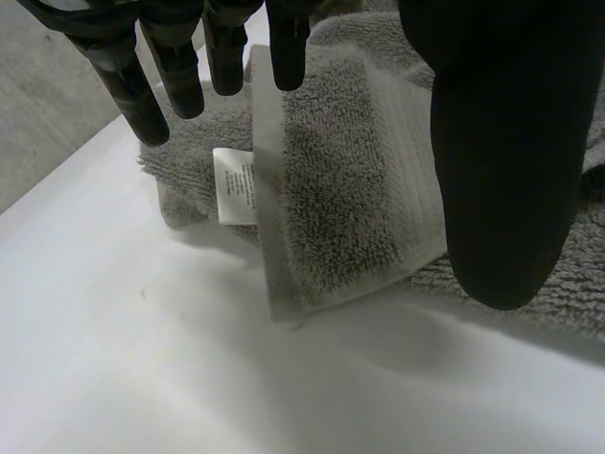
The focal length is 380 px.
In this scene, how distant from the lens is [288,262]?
0.17m

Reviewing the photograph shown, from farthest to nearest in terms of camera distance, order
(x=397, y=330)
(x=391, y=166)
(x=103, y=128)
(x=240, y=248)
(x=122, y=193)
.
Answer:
(x=103, y=128), (x=122, y=193), (x=240, y=248), (x=391, y=166), (x=397, y=330)

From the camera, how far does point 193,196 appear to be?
206 mm

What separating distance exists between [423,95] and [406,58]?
2.63 inches

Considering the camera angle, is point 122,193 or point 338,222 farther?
point 122,193

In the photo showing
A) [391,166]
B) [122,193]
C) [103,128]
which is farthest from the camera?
[103,128]

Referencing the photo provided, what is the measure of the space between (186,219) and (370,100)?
0.15 meters

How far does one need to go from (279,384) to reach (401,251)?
0.07 meters

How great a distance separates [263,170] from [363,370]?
11.2cm

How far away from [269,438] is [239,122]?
0.546 feet

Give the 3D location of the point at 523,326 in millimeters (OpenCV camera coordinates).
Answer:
(76, 34, 128)

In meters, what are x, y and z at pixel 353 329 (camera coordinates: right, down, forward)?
(0.021, 0.042, 0.152)

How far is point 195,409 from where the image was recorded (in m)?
0.16

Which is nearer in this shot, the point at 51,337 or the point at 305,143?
the point at 305,143

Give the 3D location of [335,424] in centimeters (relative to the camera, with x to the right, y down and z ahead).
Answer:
(1.1, 6.8, 12.9)

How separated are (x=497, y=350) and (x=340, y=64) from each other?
181 mm

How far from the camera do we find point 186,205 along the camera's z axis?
0.849ft

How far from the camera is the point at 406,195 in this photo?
172mm

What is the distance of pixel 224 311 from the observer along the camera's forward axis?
193mm

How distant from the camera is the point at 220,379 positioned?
16.4 cm

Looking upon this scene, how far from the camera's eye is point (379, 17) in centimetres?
28.9

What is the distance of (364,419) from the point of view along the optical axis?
0.13 metres

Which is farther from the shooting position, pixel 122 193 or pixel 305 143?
pixel 122 193
